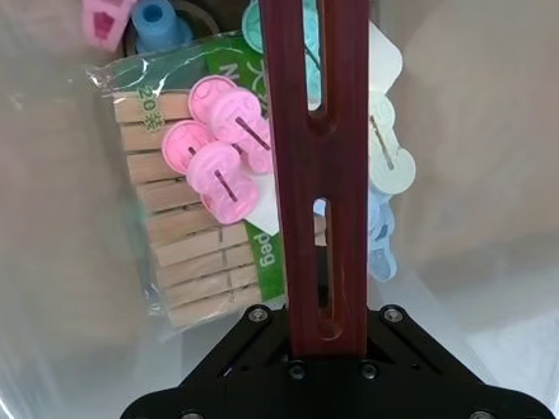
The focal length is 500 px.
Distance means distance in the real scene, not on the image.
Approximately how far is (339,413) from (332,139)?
61mm

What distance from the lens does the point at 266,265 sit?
0.876 ft

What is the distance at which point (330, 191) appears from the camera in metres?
0.110

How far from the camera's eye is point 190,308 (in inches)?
10.56

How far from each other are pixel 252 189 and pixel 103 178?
9.2 cm

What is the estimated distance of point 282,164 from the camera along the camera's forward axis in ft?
0.347

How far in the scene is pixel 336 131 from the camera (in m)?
0.104

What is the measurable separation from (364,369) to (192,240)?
14.4 cm

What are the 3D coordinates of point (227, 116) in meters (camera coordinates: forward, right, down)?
(0.214, -0.022, -0.040)

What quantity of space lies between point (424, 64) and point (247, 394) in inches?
8.67

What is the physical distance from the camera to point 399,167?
24.4 centimetres

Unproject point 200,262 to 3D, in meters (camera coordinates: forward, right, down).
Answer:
(0.258, -0.040, 0.027)

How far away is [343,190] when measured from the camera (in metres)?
0.110

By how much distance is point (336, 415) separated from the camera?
112 millimetres

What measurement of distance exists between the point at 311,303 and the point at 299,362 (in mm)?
16

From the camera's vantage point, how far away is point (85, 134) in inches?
10.13

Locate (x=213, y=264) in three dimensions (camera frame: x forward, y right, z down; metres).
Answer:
(0.260, -0.034, 0.028)
